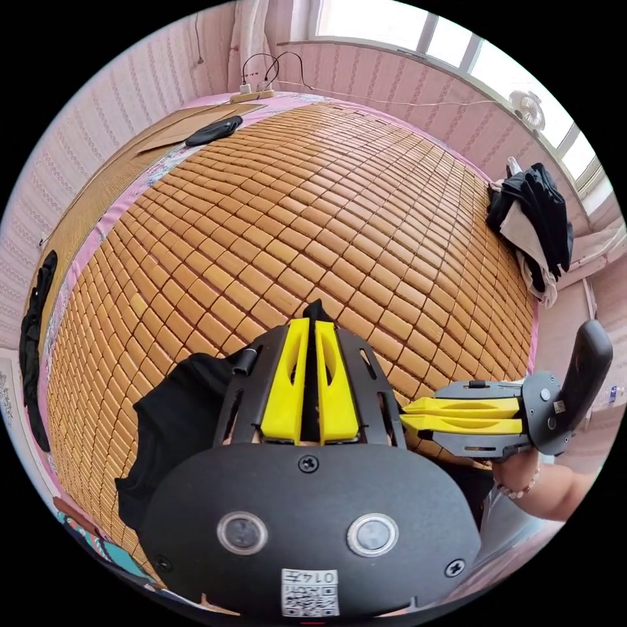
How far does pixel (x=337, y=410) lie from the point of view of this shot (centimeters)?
Maybe 6.8 centimeters.
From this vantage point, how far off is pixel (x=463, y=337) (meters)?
It's 0.224 meters away.
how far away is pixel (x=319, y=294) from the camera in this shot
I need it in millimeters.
It's about 220 millimeters away.
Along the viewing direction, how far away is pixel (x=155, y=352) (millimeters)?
The depth is 188 millimeters.
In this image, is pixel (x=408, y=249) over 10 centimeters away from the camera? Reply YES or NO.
YES
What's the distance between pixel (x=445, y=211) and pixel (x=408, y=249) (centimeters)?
approx 17.9 centimeters
